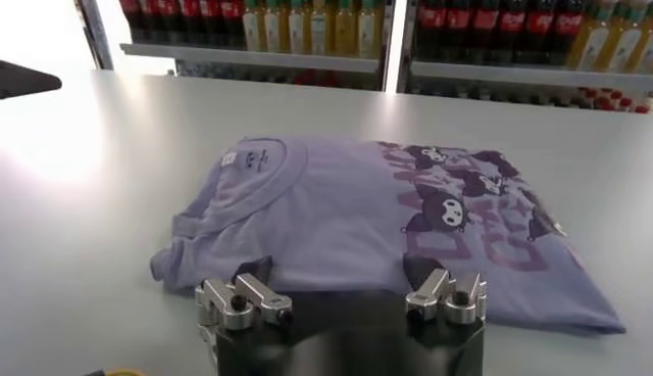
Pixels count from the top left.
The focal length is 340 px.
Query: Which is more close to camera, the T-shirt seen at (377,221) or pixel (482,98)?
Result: The T-shirt seen at (377,221).
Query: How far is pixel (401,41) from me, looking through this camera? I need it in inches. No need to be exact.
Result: 34 in.
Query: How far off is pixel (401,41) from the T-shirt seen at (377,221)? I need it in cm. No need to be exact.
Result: 76 cm.
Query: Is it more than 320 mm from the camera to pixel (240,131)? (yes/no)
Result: Yes.
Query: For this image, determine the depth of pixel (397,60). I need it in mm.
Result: 905 mm.
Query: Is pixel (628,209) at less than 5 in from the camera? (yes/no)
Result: No.
